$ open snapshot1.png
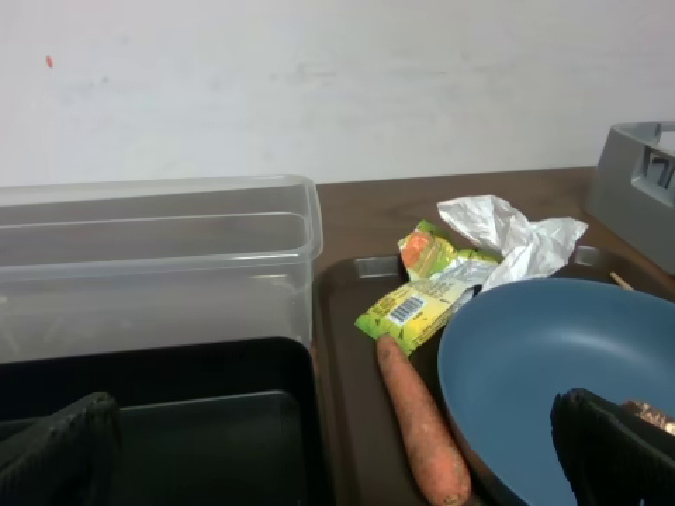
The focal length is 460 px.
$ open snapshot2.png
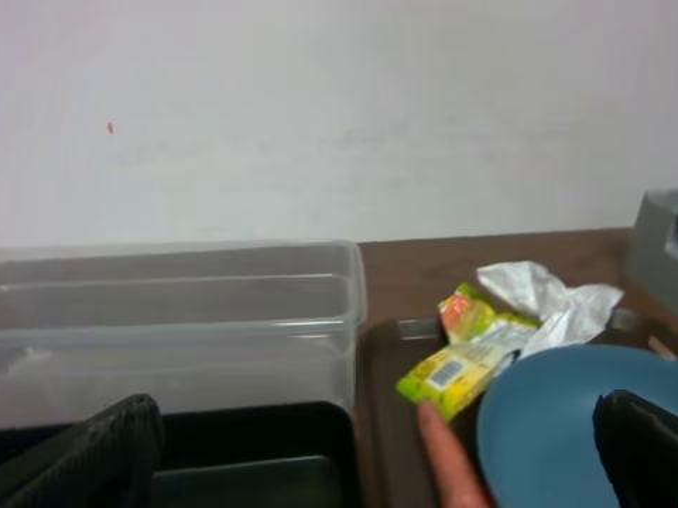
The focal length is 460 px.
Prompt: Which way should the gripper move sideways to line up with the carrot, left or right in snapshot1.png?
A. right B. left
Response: A. right

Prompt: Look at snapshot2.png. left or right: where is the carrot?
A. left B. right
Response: B. right

